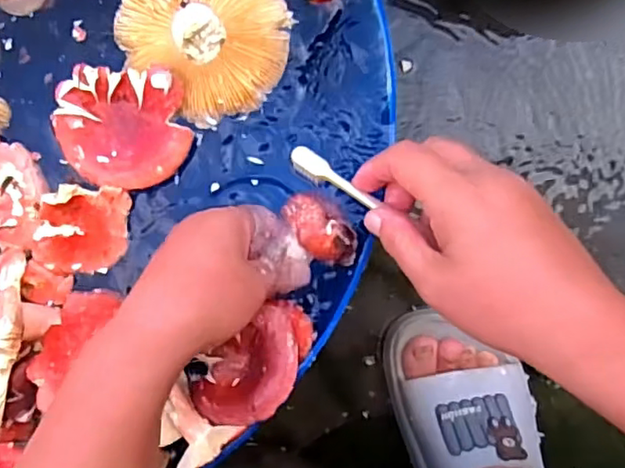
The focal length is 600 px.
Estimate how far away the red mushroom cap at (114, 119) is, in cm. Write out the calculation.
Edges: (53, 130), (192, 131)
True span ≈ 9.0 cm
Span in pixels = sqrt((192 - 53)^2 + (131 - 130)^2) = 139 px
Distance = focal length * true span / span in pixels = 600 * 9.0 / 139 = 38.8 cm
